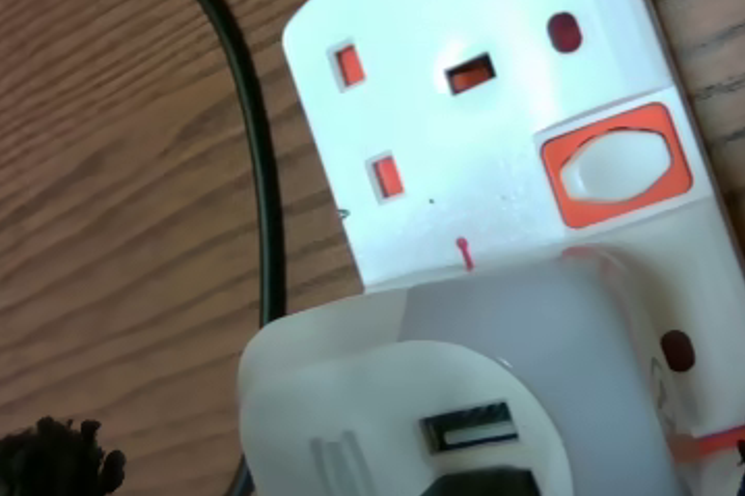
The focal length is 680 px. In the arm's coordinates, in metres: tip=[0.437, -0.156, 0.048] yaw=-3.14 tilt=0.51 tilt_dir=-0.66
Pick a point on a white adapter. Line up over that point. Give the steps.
White adapter: pixel (472, 405)
Where the gripper would land: (422, 461)
Offset right in the image ≈ 0.008 m
Offset up in the image ≈ 0.011 m
Image right, in the arm's axes = (cos(yaw), sin(yaw)) = (cos(-3.14), sin(-3.14)) = (-1.000, -0.002)
Image up, in the arm's axes = (-sin(yaw), cos(yaw)) = (0.002, -1.000)
Move = offset right × image right + offset up × image up = 0.008 × (-1.000, -0.002) + 0.011 × (0.002, -1.000) = (-0.008, -0.011) m
New position = tip + move = (0.437, -0.156) + (-0.008, -0.011) = (0.429, -0.167) m
Length of the move = √((-0.008)² + (-0.011)²) = 0.014 m
Lined up to begin with (within 0.02 m)? 0.014 < 0.02, so yes
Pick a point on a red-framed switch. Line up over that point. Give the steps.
Red-framed switch: pixel (611, 171)
Where the gripper would land: (422, 461)
Offset right in the image ≈ 0.020 m
Offset up in the image ≈ 0.040 m
Image right, in the arm's axes = (cos(yaw), sin(yaw)) = (cos(-3.14), sin(-3.14)) = (-1.000, -0.002)
Image up, in the arm's axes = (-sin(yaw), cos(yaw)) = (0.002, -1.000)
Move = offset right × image right + offset up × image up = 0.020 × (-1.000, -0.002) + 0.040 × (0.002, -1.000) = (-0.020, -0.040) m
New position = tip + move = (0.437, -0.156) + (-0.020, -0.040) = (0.417, -0.196) m
Length of the move = √((-0.020)² + (-0.040)²) = 0.045 m
Lined up to begin with (within 0.02 m)? 0.045 ≥ 0.02, so no
